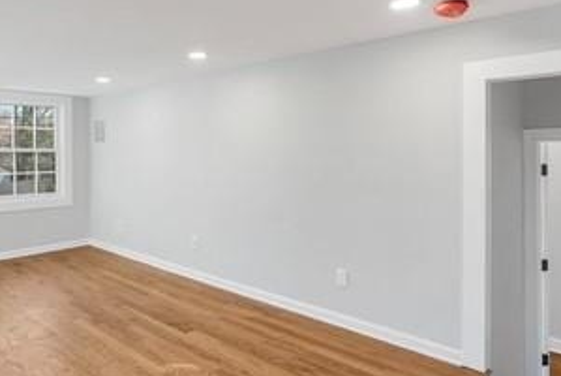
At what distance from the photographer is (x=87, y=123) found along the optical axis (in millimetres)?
6159

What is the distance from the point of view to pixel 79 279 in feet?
15.4

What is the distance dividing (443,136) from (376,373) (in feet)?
5.33

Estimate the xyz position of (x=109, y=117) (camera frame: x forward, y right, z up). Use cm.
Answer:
(583, -246, 101)

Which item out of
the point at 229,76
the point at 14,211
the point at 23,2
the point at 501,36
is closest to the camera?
the point at 23,2

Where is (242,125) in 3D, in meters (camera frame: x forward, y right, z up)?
(4.30, -0.42, 0.64)

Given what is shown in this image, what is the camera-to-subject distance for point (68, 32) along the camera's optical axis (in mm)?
2807

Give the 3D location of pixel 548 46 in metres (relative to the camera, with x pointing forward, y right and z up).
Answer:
(2.82, 1.52, 0.85)

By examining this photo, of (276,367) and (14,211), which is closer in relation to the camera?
(276,367)

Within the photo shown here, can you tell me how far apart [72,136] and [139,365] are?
13.8 ft

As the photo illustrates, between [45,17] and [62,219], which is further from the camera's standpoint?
[62,219]

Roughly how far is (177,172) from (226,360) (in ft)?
8.10

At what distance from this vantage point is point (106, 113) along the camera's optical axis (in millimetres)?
5891

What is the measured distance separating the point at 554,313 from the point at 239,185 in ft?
11.1

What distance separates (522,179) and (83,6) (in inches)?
135

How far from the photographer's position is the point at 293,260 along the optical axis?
4034 mm

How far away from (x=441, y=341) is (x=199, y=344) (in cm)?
168

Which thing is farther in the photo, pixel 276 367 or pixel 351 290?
pixel 351 290

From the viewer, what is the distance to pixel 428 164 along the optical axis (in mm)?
3286

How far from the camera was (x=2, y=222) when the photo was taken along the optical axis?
5298 millimetres

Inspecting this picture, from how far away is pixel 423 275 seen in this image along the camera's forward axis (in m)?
3.37

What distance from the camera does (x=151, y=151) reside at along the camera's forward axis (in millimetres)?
5276

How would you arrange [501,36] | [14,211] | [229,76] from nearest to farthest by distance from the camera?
[501,36], [229,76], [14,211]
